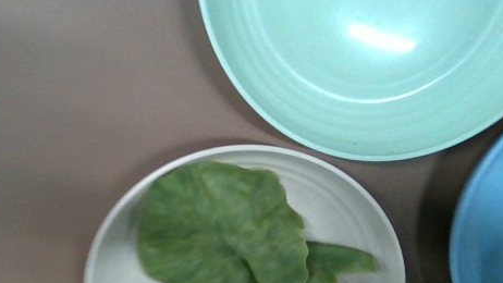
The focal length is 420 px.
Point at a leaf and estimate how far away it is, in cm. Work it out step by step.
Pixel: (219, 237)
Endpoints: (137, 239), (303, 239)
Span in pixels = 303 - 137 = 166 px
True span ≈ 10.1 cm
Distance from the camera = focal length × true span / span in pixels = 420 × 10.1 / 166 = 25.6 cm
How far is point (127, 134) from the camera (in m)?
0.256
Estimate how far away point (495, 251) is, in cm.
26.9
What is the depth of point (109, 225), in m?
0.247
